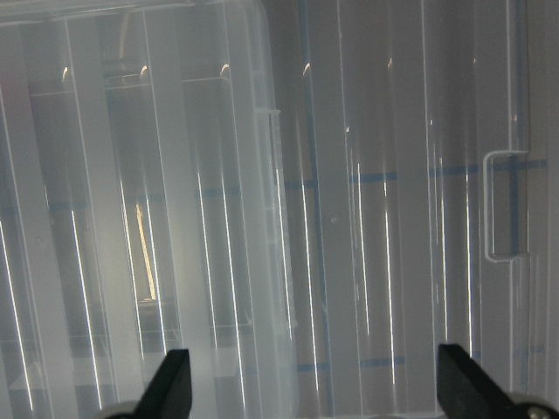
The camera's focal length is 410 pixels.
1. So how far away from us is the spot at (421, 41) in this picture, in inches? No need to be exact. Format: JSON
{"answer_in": 18}
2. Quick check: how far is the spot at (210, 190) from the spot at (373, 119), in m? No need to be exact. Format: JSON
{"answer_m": 0.21}
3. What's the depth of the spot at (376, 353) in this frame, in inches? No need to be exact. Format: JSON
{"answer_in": 20}
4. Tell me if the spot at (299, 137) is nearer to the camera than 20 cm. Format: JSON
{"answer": false}
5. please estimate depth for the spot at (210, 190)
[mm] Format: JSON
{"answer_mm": 486}
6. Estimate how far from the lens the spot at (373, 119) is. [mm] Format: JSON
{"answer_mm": 482}
